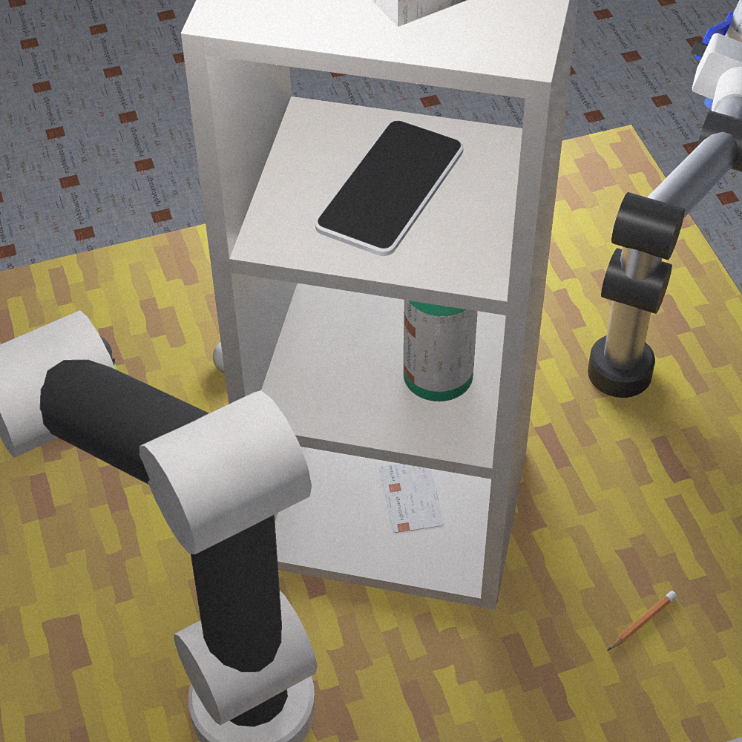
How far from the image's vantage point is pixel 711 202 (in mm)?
2987

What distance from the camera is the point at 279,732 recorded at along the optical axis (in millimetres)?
1438

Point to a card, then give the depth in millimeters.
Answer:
[411,497], 1628 millimeters

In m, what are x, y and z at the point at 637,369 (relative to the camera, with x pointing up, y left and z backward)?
(0.001, -0.297, -1.713)

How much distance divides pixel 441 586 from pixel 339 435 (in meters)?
0.244

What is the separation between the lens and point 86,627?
1.551 meters

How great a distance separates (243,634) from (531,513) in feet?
1.438

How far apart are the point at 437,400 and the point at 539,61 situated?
451 millimetres

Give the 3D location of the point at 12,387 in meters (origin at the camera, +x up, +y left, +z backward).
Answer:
(-0.013, 0.287, -1.236)

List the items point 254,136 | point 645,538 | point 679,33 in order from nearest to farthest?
point 254,136
point 645,538
point 679,33

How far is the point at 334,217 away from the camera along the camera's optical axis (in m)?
1.255

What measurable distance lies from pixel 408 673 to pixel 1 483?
19.42 inches

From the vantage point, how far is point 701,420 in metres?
1.711

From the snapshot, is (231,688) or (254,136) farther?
(231,688)

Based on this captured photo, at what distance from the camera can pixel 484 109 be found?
10.385ft

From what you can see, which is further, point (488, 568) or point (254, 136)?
point (488, 568)

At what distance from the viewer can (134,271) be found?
6.114ft

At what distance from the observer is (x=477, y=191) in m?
1.286
